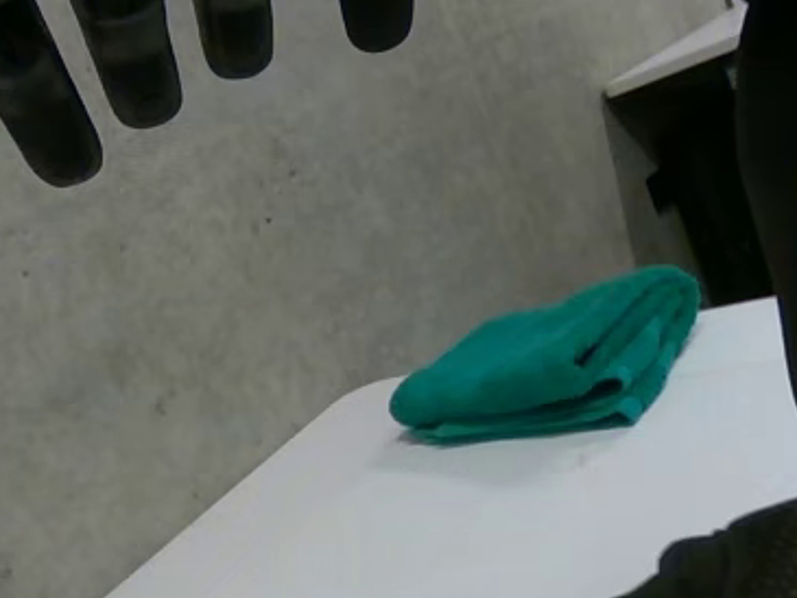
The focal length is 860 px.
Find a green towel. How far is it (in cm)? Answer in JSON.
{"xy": [555, 359], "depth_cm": 58.1}
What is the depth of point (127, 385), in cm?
76.0
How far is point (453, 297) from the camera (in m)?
1.17
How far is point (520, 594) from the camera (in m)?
0.45
